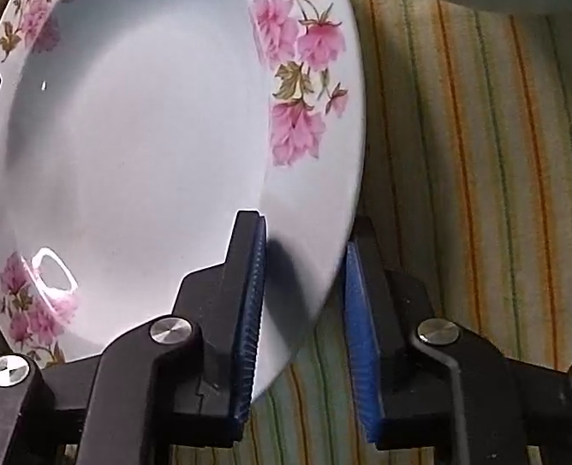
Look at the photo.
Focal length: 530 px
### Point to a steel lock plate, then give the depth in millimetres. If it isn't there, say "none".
none

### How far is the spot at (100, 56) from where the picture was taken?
About 201mm

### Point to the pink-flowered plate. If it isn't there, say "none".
(156, 103)

